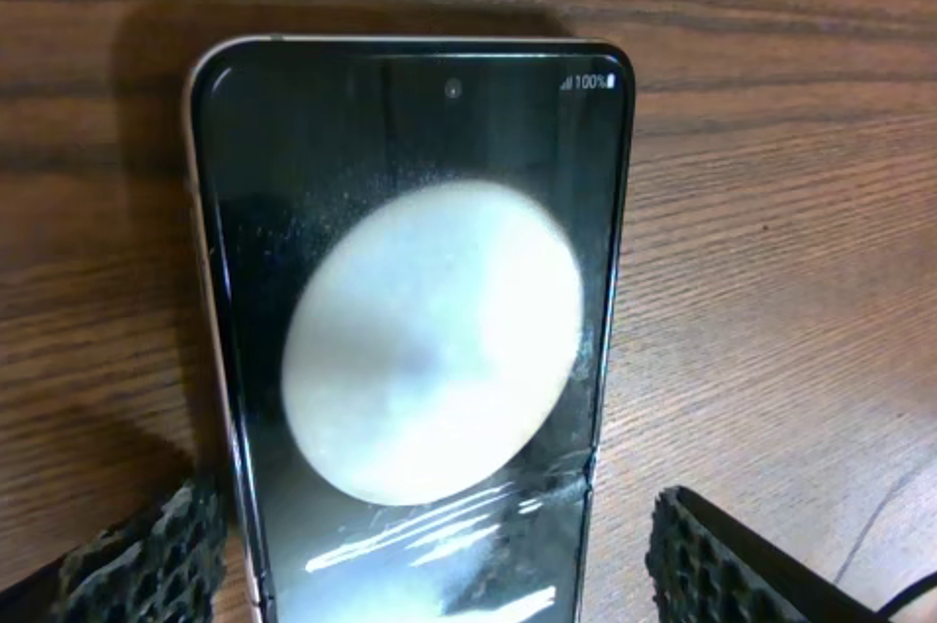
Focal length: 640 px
the phone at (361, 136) left-right offset relative to the gripper: 1.0 centimetres to the left
Vertical direction from the tool axis to the phone in wrist view: Up
